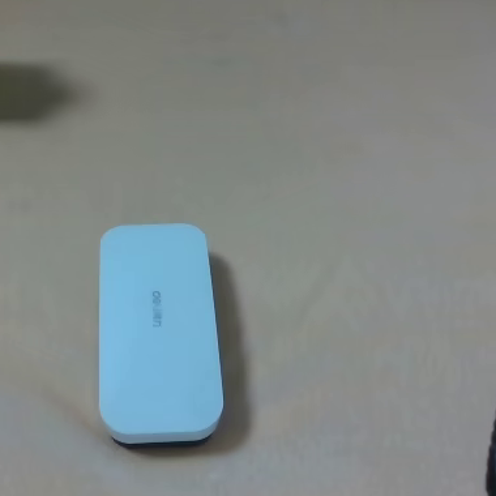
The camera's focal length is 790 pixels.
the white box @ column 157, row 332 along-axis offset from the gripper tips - 23.8 centimeters
